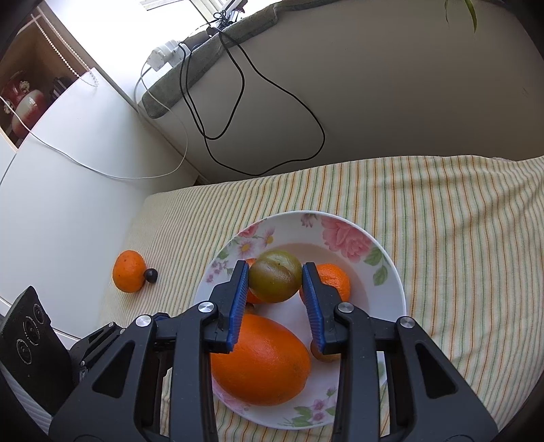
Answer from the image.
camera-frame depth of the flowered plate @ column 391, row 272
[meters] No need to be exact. 0.12 meters.
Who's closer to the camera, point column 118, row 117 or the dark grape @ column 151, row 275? It's the dark grape @ column 151, row 275.
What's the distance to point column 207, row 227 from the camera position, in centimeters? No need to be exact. 28 centimeters from the camera.
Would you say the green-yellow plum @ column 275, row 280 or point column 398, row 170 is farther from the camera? Point column 398, row 170 sits farther back.
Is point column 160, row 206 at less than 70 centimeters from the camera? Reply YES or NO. YES
